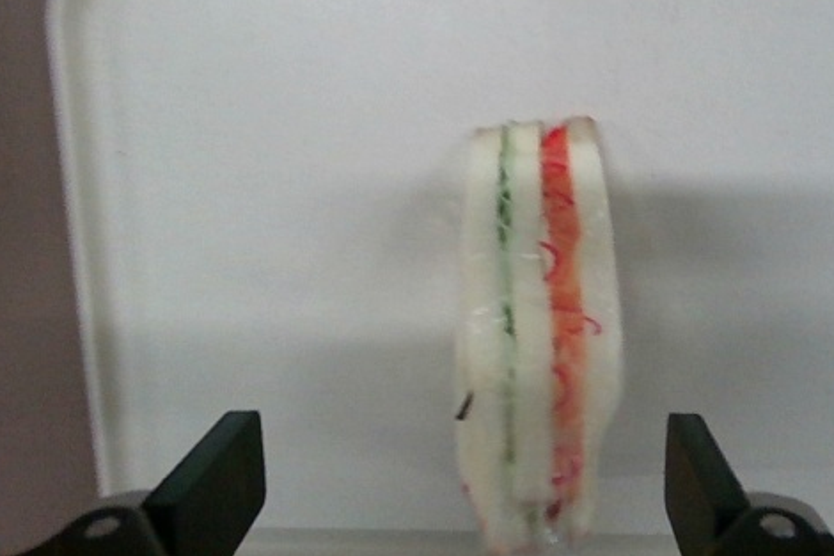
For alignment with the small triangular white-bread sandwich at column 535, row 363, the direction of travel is right.
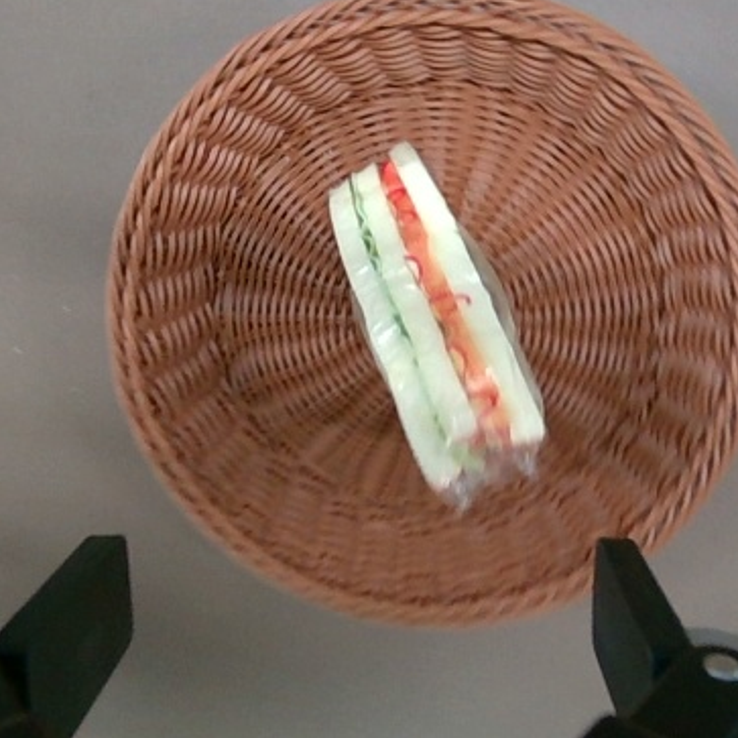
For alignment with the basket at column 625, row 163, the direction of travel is right.
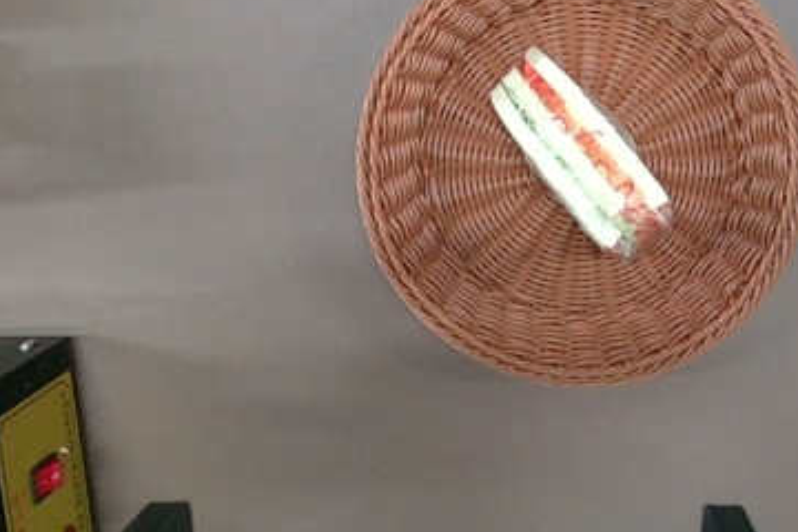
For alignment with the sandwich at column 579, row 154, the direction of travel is right.
